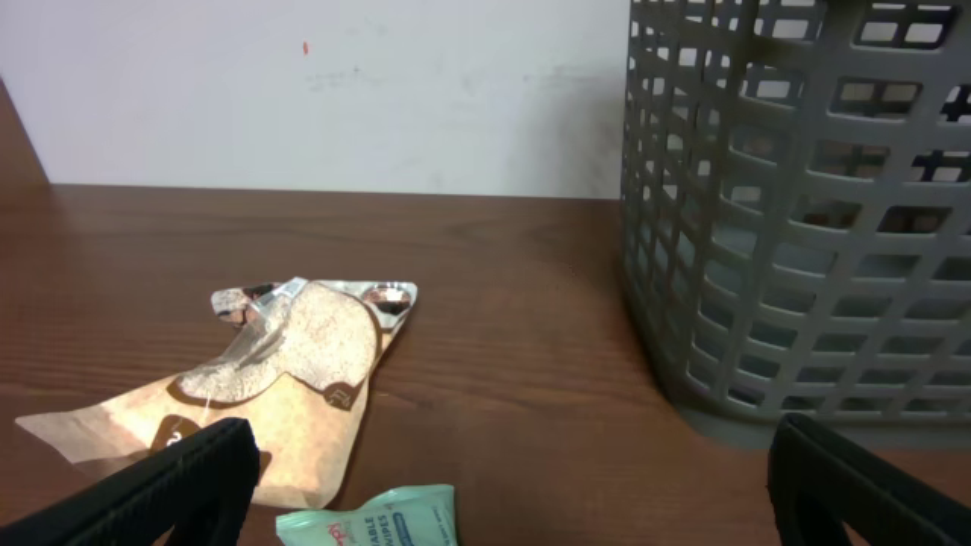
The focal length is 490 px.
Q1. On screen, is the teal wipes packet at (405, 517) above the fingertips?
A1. No.

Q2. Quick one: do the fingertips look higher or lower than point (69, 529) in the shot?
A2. The fingertips are higher in the shot.

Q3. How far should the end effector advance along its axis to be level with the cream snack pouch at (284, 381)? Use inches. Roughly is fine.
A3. Roughly 7 inches.

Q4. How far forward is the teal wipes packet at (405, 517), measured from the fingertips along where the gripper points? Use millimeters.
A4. That'd be 83 millimeters.

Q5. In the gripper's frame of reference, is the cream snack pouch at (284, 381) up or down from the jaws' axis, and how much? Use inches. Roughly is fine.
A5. The gripper should go 5 inches down.

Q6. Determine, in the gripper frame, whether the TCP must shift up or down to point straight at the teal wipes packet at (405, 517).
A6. You'd move down.

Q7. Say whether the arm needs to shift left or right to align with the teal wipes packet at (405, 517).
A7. Left, no doubt.

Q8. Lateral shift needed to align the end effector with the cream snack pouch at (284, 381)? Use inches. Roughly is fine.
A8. Just about 5 inches left.

